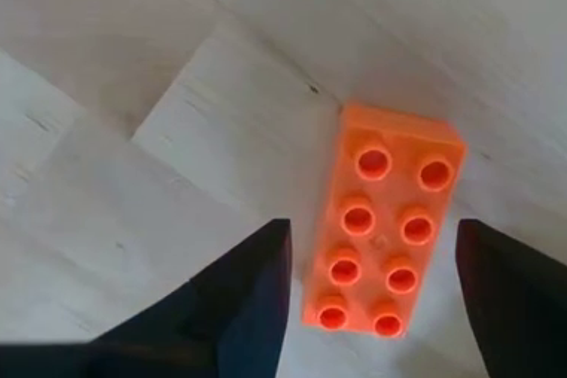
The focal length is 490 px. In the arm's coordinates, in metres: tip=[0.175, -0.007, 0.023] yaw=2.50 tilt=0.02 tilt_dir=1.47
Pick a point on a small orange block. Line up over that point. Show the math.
Small orange block: at (402, 151)
Going straight down, the gripper lands at: (375, 193)
Offset right in the picture ~ 0.007 m
Offset up in the picture ~ 0.013 m
Picture right, in the arm's axes = (cos(yaw), sin(yaw)) = (cos(2.50), sin(2.50)) = (-0.801, 0.598)
Picture up, in the arm's axes = (-sin(yaw), cos(yaw)) = (-0.598, -0.801)
Move = offset right * picture right + offset up * picture up = 0.007 * (-0.801, 0.598) + 0.013 * (-0.598, -0.801) = (-0.013, -0.006) m
Target = tip + move = (0.175, -0.007) + (-0.013, -0.006) = (0.162, -0.013) m
Distance to move = sqrt((-0.013)**2 + (-0.006)**2) = 0.014 m
Lined up before moving (within 0.02 m)? 0.014 < 0.02, so yes
